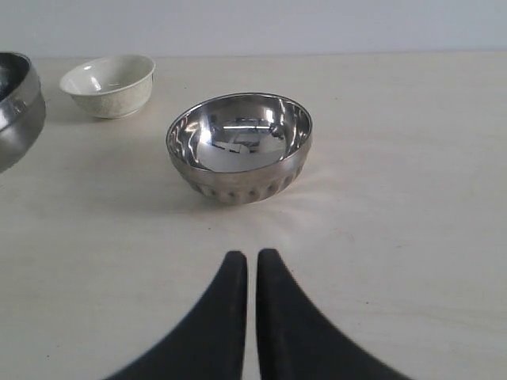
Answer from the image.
Measured left/right from the fingertips, the ribbed steel bowl at pixel (240, 146) sits 8 mm to the left.
The approach depth from the fingertips to the ribbed steel bowl at pixel (240, 146) is about 266 mm.
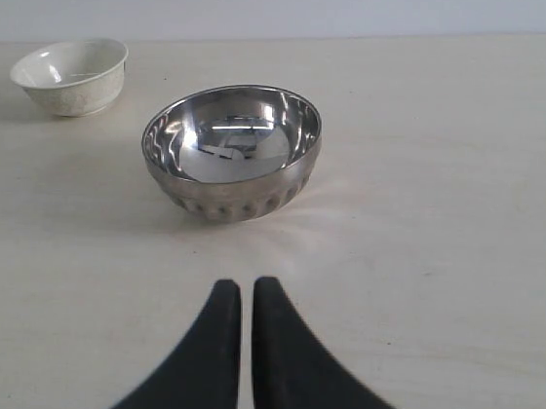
Measured left/right from the fingertips, the ribbed steel bowl at pixel (231, 150) sits 9 mm to the left.
The approach depth from the fingertips to the ribbed steel bowl at pixel (231, 150) is about 267 mm.
